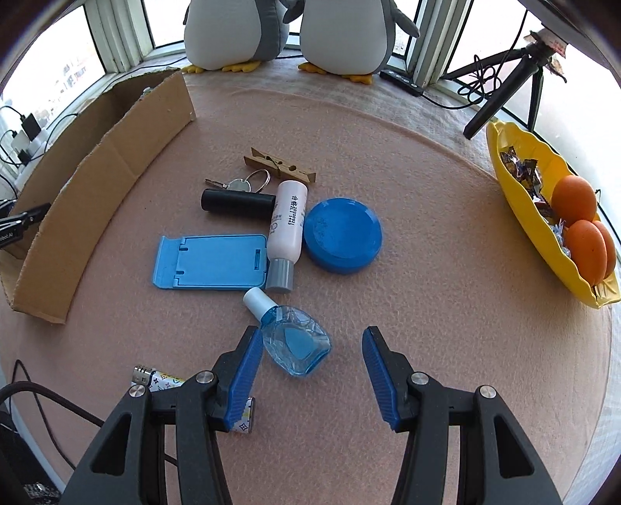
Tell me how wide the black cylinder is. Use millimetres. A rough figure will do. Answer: 17mm
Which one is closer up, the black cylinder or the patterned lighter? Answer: the patterned lighter
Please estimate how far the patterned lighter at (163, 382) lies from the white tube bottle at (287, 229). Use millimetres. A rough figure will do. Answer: 118mm
